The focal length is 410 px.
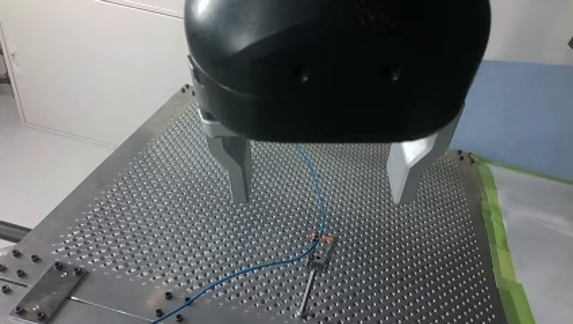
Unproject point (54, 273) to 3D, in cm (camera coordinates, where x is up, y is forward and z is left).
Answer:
(-14.5, 60.4, 34.6)

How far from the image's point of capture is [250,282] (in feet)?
2.14

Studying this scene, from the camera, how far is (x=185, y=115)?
103.2cm

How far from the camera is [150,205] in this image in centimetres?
75.5

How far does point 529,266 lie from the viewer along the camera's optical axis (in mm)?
796

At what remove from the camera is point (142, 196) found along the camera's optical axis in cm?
77.1

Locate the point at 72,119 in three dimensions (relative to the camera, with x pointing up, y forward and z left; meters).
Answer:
(0.260, 1.932, 1.025)

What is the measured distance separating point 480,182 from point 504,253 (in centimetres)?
24.1

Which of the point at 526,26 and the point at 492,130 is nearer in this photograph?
the point at 492,130

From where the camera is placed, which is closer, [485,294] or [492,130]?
[485,294]

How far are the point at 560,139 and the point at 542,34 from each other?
14.75 inches

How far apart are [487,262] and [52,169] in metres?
1.75

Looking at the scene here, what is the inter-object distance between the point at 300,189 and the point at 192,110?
15.29 inches

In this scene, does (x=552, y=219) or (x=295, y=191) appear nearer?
(x=295, y=191)

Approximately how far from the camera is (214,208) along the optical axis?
77.7cm

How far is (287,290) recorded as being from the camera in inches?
25.68

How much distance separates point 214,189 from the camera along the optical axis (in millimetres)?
820
